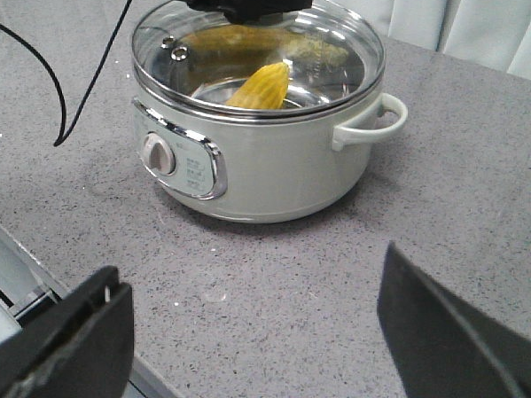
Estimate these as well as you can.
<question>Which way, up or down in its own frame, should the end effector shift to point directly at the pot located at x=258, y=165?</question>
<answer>Down.</answer>
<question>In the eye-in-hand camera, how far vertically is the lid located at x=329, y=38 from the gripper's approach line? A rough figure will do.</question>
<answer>0.04 metres up.</answer>
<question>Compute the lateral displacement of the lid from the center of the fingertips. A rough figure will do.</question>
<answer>0.08 metres to the right.</answer>
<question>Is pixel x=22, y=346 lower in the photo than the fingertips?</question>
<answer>Yes.</answer>
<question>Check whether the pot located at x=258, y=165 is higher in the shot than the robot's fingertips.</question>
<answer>Yes.</answer>
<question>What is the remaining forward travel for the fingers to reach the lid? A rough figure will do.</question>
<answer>Approx. 0.39 metres.</answer>
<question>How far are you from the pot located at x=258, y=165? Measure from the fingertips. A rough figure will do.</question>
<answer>Approx. 0.24 metres.</answer>
